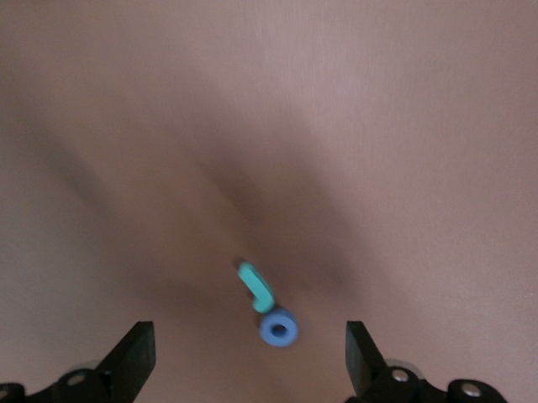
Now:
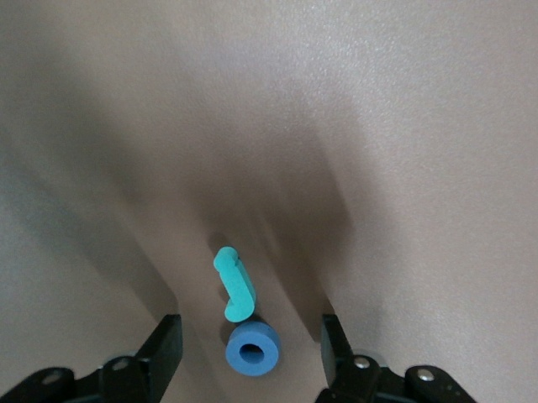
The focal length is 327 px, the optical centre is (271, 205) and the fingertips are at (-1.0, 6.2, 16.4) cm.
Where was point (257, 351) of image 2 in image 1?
[282, 328]
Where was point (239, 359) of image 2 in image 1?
[269, 335]
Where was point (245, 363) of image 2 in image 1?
[274, 338]
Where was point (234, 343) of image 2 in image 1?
[264, 325]
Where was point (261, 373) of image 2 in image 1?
[288, 343]
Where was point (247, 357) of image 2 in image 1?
[276, 333]
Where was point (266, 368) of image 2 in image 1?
[291, 340]
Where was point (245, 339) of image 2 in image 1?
[272, 321]
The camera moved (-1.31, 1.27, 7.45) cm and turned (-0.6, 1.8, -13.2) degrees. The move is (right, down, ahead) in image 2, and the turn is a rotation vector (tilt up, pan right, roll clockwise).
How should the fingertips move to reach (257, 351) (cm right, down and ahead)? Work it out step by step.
Same point in image 1: (282, 328)
Lens distortion: small
Without the rotation = (282, 328) rotated by (0.6, -1.8, 13.2) degrees = (244, 322)
Disparity in y = 322 - 351 = -29 px
Pixels from centre = 322 - 205 = 117 px
Depth = (focal length * move down - pixels from centre * move ahead) / disparity = (327 * 1.27 - 117 * 7.45) / (-29) = (415.29 - 871.65) / (-29) = -456.36 / (-29) = 15.7 cm
Right of the camera = (x - centre x) * depth / focal length = (257 - 271) * 15.7 / 327 = -0.7 cm
Down from the camera = (y - centre y) * depth / focal length = (351 - 205) * 15.7 / 327 = 7.0 cm
From the fingertips = (right, down, depth) - fingertips = (-0.7, 7.0, 15.7) - (-1.0, 6.2, 16.4) = (0.3, 0.8, -0.7) cm
Would the fingertips close on that exact spot? yes
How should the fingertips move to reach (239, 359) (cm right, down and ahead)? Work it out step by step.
Same point in image 1: (269, 335)
Lens distortion: small
Without the rotation = (269, 335) rotated by (0.6, -1.8, 13.2) degrees = (230, 326)
Disparity in y = 326 - 359 = -33 px
Pixels from centre = 326 - 205 = 121 px
Depth = (focal length * move down - pixels from centre * move ahead) / disparity = (327 * 1.27 - 121 * 7.45) / (-33) = (415.29 - 901.45) / (-33) = -486.16 / (-33) = 14.7 cm
Right of the camera = (x - centre x) * depth / focal length = (239 - 271) * 14.7 / 327 = -1.4 cm
Down from the camera = (y - centre y) * depth / focal length = (359 - 205) * 14.7 / 327 = 6.9 cm
From the fingertips = (right, down, depth) - fingertips = (-1.4, 6.9, 14.7) - (-1.0, 6.2, 16.4) = (-0.4, 0.7, -1.7) cm
Would the fingertips close on that exact spot? yes
